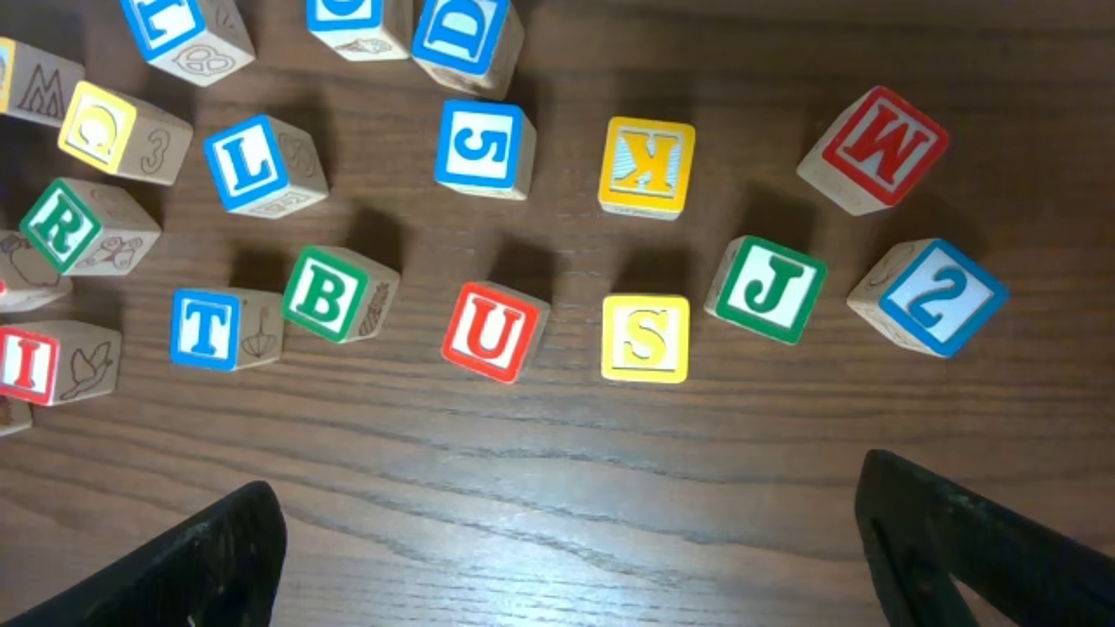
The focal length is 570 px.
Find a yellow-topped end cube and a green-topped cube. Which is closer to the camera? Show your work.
Yellow-topped end cube: pixel (98, 122), depth ≈ 22.6 cm
Green-topped cube: pixel (769, 281), depth ≈ 19.1 cm
Comparison: 19.1 < 22.6
Closer to the camera: green-topped cube
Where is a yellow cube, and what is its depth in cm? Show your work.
Location: (645, 356)
Opposite edges: (645, 295), (645, 382)
Apparent size = 382 - 295 = 87 px
Real size ≈ 3.1 cm
Depth = focal length * real size / apparent size = 570 * 3.1 / 87 = 20.3 cm
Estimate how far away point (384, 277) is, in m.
0.228
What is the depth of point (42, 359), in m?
0.236
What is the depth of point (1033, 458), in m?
0.210
